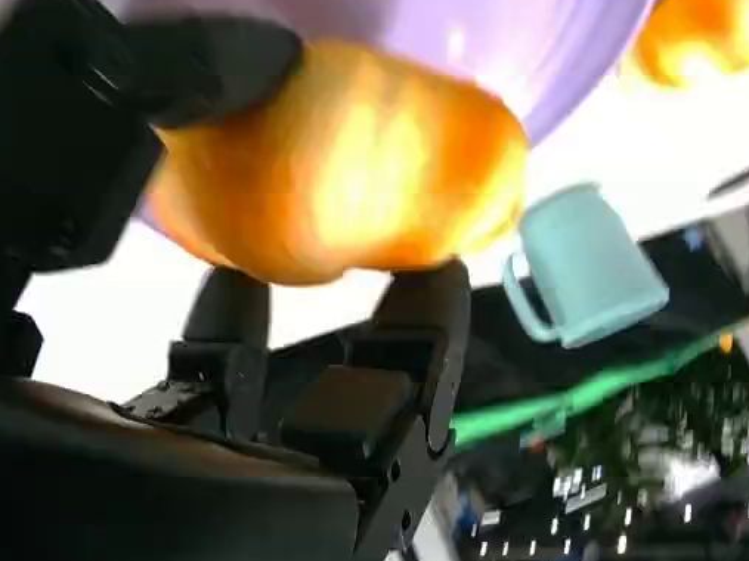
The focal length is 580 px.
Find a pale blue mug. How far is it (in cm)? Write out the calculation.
Pixel: (581, 269)
Endpoints: (512, 307), (630, 237)
Apparent size = √((630 − 512)² + (307 − 237)²) = 137 px
True size ≈ 9.5 cm
Depth = focal length × true size / apparent size = 580 × 9.5 / 137 = 40.2 cm
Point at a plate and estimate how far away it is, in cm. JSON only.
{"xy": [516, 25], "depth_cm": 21.9}
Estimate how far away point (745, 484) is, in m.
4.23
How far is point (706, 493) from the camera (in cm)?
434.0
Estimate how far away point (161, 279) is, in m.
0.30
